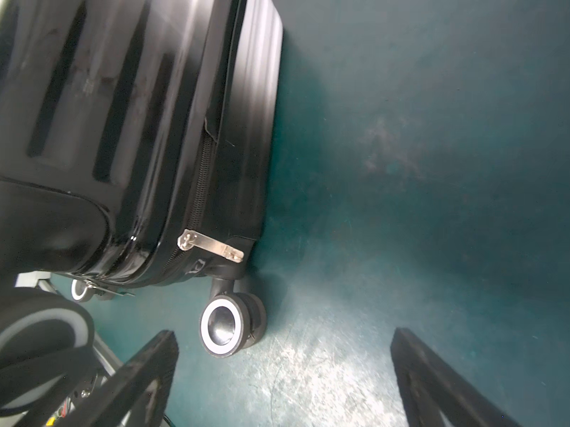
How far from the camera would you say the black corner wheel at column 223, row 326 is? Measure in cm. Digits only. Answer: 22.7
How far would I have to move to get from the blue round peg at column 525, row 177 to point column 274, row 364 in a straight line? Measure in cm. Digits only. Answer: No blue round peg in this image
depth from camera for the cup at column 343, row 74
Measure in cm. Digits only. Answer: No cup in view
